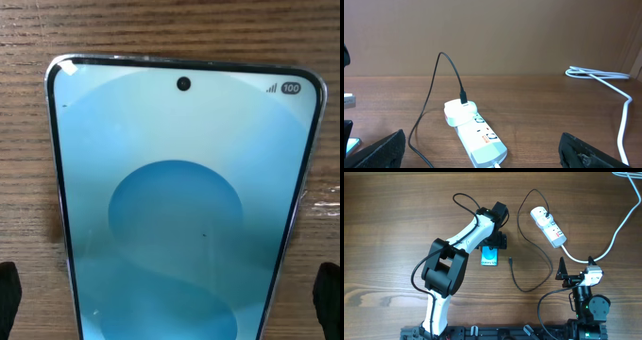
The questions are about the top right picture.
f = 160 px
What is the distance between the camera and the socket seen at 476,136?
Answer: Approximately 31.1 centimetres
The socket seen at 476,136 — left of the gripper or not?
Answer: Yes
